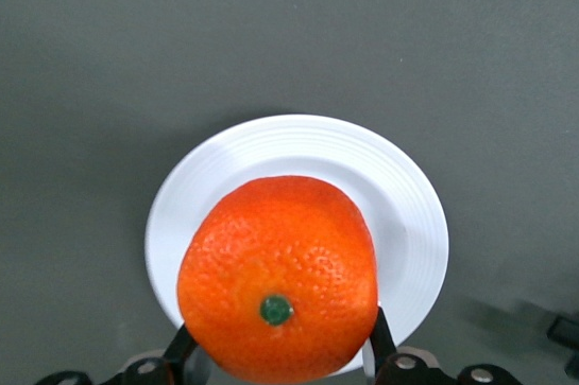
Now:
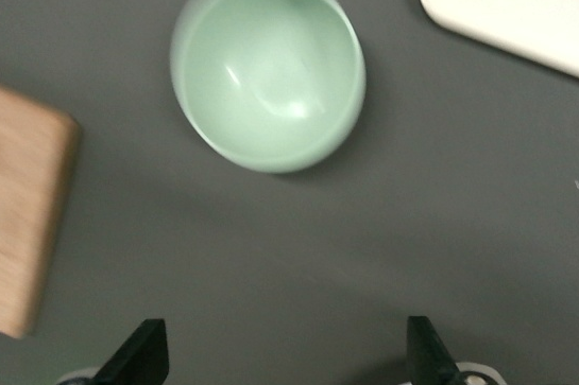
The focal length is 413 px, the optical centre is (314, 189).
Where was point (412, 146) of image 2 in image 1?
out of view
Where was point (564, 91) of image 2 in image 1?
out of view
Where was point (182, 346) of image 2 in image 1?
out of view
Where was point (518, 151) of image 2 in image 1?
out of view
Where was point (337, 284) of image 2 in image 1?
out of view
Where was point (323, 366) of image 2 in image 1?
[138, 118]
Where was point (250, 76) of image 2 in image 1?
out of view
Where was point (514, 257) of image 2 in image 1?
out of view
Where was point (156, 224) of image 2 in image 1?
out of view
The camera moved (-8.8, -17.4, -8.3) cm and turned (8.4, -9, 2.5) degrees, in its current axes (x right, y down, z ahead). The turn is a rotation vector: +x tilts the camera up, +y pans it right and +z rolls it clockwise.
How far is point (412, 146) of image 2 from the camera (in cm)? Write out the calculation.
In image 1: out of view, so can't triangulate
Depth ≈ 34.3 cm
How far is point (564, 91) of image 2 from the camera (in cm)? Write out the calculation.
In image 1: out of view, so can't triangulate
Depth ≈ 32.1 cm
